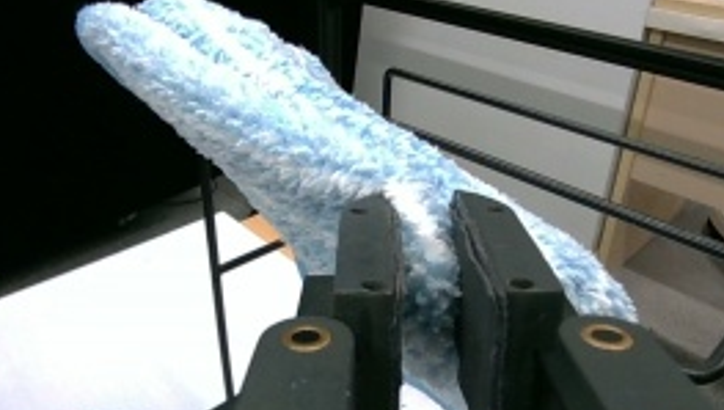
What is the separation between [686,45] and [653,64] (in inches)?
13.02

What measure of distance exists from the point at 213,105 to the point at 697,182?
4.633 ft

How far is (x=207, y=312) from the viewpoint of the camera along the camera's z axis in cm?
53.5

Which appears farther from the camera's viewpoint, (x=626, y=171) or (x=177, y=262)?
(x=626, y=171)

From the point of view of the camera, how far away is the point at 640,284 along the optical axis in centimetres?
157.9

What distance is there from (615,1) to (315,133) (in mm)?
1334

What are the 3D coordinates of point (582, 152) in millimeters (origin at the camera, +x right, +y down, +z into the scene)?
(536, -128, 1448)

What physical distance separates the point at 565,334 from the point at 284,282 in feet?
1.717

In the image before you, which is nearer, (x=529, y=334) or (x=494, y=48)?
(x=529, y=334)

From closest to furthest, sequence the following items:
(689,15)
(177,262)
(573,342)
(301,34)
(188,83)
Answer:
1. (573,342)
2. (188,83)
3. (177,262)
4. (689,15)
5. (301,34)

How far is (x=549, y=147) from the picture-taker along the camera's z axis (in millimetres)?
1509

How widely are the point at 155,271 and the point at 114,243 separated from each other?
124.8 centimetres

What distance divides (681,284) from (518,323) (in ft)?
5.690

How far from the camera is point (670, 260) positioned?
66.08 inches

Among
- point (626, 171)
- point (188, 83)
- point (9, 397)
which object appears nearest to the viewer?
point (188, 83)

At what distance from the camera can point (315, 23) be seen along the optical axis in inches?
58.60

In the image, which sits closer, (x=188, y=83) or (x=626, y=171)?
(x=188, y=83)

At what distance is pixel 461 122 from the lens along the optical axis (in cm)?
167.9

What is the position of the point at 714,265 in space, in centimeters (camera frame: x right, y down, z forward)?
(98.3, 16.9, 164.8)

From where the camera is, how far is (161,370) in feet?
1.553

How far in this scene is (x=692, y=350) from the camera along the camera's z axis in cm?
136.0

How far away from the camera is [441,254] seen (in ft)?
0.307

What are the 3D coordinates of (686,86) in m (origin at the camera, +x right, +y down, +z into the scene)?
(0.697, -0.254, 1.267)
